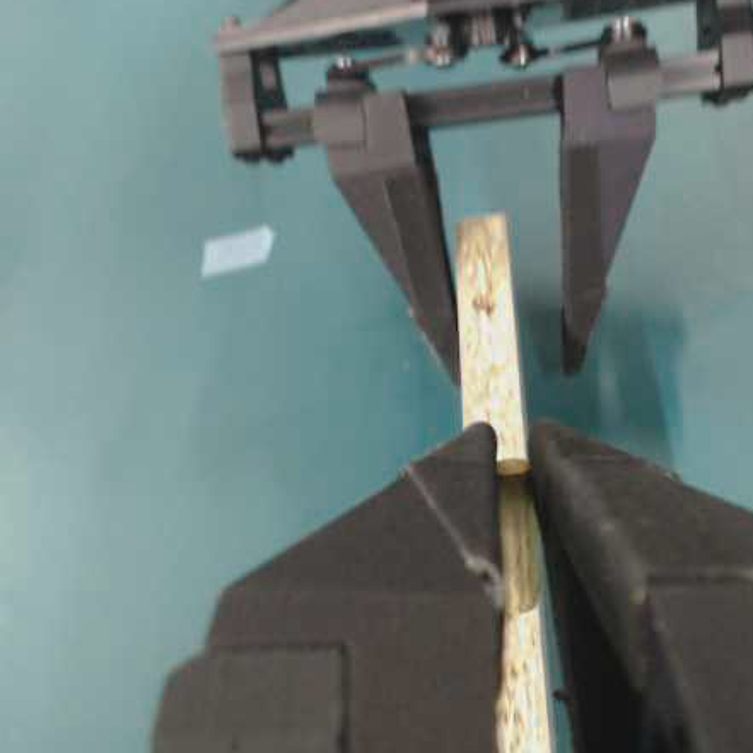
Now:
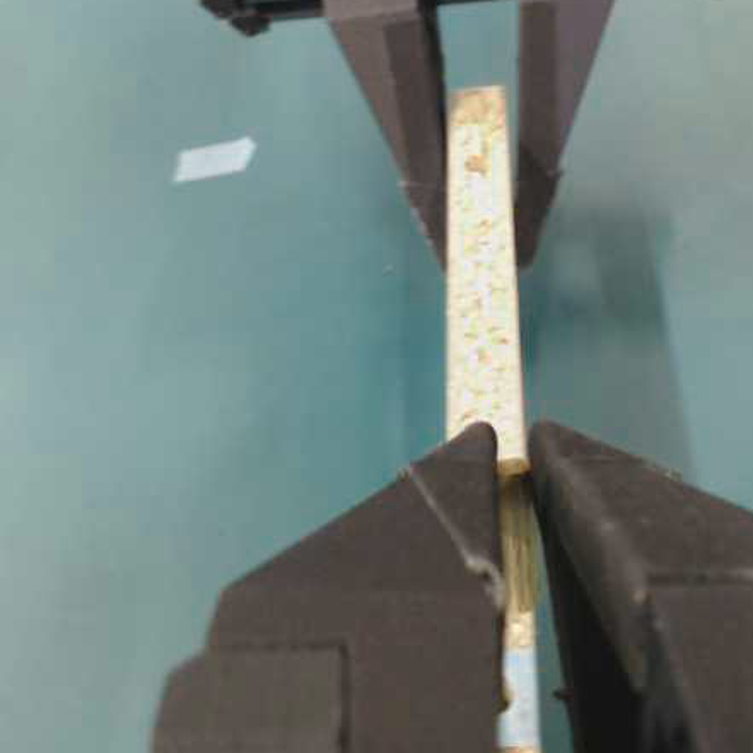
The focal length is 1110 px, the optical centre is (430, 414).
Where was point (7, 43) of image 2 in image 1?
[29, 118]
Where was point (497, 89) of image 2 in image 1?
[498, 218]
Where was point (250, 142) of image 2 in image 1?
[269, 231]
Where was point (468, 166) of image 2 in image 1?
[476, 304]
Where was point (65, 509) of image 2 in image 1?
[127, 620]
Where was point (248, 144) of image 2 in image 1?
[268, 233]
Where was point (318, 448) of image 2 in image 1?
hidden
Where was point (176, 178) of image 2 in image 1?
[203, 271]
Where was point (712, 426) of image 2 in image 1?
hidden
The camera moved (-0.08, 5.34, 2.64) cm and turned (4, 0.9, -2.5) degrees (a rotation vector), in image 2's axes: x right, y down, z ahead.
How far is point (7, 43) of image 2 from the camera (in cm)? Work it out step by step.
In image 1: (29, 118)
Lens distortion: small
Without the rotation = (29, 118) rotated by (-4, -0.9, 2.5) degrees = (27, 181)
Shift in y = 181 − 43 = 138 px
Pixels from centre = 181 − 414 = -233 px
Depth = (focal length × move down − pixels from centre × move ahead) ÷ shift = (1110 × 5.34 − (-233) × 2.64) ÷ 138 = (5927.4 − (-615.12)) ÷ 138 = 6542.52 ÷ 138 = 47.4 cm
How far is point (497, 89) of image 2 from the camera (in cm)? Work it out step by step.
In image 1: (498, 218)
Lens distortion: small
Without the rotation = (498, 218) rotated by (-4, -0.9, 2.5) degrees = (487, 300)
Shift in y = 300 − 89 = 211 px
Pixels from centre = 300 − 414 = -114 px
Depth = (focal length × move down − pixels from centre × move ahead) ÷ shift = (1110 × 5.34 − (-114) × 2.64) ÷ 211 = (5927.4 − (-300.96)) ÷ 211 = 6228.36 ÷ 211 = 29.5 cm
